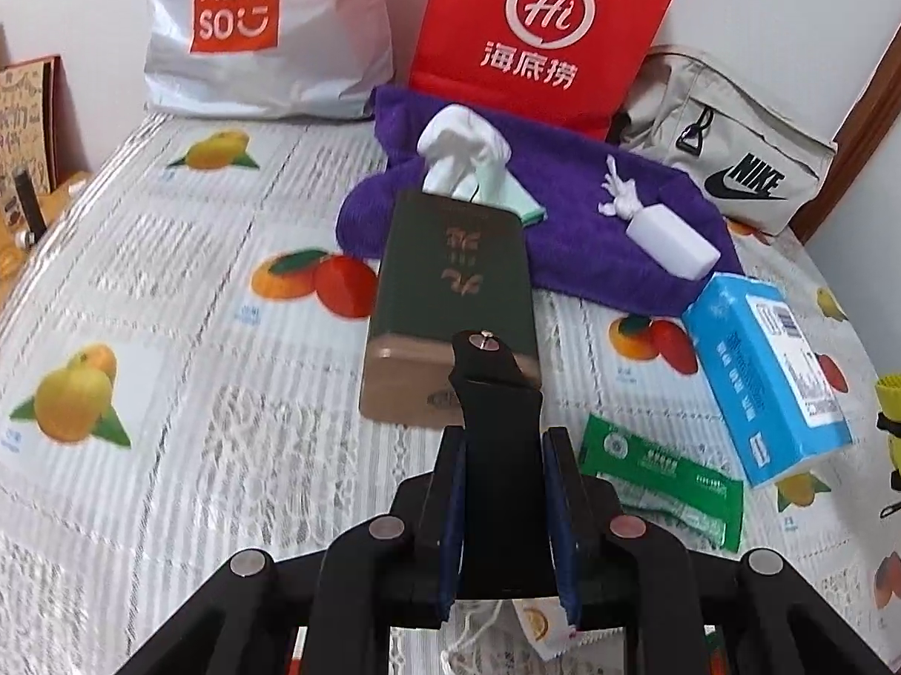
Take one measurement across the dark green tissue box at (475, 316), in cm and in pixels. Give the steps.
True size ≈ 7.6 cm
Endpoints: (373, 302), (533, 325)
Size in the image = √((533 − 373)² + (325 − 302)²) = 162 px
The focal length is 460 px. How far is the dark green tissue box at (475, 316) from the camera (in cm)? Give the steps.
Depth = focal length × true size ÷ size in the image = 460 × 7.6 ÷ 162 = 21.6 cm
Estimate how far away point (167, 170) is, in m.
0.282
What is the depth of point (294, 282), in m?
0.262
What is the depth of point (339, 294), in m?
0.267
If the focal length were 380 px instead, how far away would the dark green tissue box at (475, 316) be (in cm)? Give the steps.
Depth = focal length × true size ÷ size in the image = 380 × 7.6 ÷ 162 = 17.8 cm
